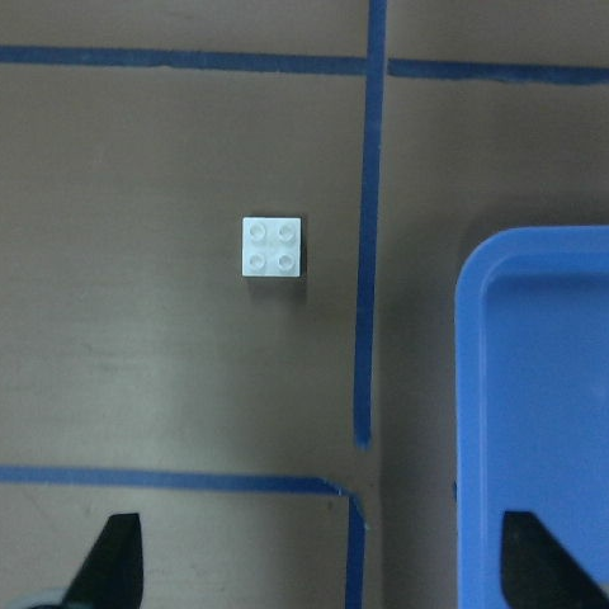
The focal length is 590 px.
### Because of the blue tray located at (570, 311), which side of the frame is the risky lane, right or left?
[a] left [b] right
b

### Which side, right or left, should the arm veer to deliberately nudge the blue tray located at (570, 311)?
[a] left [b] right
b

